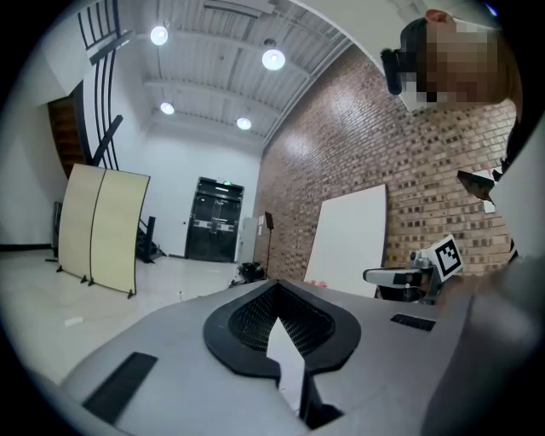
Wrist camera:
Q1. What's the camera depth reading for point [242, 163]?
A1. 550 centimetres

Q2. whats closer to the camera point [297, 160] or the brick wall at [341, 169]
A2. the brick wall at [341, 169]

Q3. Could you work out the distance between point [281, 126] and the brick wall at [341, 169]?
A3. 383 centimetres

